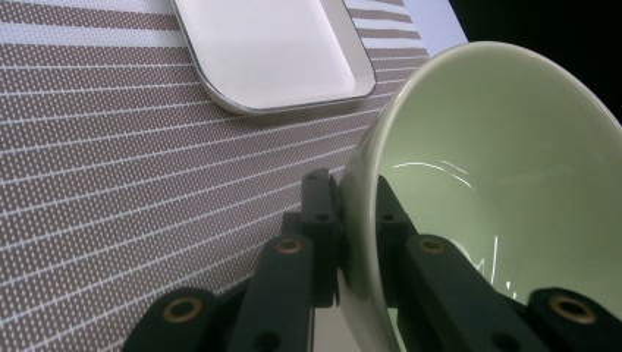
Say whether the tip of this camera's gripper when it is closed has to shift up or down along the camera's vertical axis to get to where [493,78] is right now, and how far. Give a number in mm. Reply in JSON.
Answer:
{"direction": "up", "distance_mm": 41}

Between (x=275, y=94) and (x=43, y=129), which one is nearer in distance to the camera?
(x=43, y=129)

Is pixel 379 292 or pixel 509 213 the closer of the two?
pixel 379 292

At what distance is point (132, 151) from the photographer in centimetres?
15.5

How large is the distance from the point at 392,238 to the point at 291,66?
0.188 m

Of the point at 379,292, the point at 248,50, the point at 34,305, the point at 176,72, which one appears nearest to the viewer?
the point at 379,292

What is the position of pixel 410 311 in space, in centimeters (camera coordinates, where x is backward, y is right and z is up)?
(-6.6, 2.1, -2.8)

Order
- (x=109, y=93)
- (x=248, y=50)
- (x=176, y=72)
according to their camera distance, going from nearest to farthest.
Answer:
1. (x=109, y=93)
2. (x=176, y=72)
3. (x=248, y=50)

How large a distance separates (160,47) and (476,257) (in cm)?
20.2

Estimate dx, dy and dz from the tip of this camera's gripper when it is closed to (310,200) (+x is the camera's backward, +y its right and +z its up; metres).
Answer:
(0.026, -0.011, 0.000)

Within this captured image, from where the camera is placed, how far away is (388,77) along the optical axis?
30.7cm

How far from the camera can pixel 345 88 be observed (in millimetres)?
258

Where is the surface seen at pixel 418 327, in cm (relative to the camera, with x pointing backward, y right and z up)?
(-6.2, 2.1, -3.0)

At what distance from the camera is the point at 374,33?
1.044 ft

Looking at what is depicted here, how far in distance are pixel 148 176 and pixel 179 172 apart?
1.5 centimetres

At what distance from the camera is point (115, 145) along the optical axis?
15.2cm

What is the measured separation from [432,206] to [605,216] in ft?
0.205

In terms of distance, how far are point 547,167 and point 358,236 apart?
0.094 metres

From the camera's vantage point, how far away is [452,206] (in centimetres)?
15.1

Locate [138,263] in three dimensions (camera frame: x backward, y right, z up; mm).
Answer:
(-142, -77, -39)

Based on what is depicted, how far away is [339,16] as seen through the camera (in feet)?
0.892

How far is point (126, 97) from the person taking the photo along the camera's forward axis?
16.2cm

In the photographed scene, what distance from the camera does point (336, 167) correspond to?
0.751ft

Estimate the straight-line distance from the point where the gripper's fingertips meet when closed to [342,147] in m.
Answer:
0.130

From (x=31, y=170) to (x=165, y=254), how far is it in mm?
64

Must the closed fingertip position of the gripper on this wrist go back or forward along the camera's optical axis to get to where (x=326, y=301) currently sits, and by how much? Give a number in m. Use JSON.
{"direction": "back", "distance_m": 0.037}

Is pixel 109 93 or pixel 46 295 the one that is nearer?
pixel 46 295
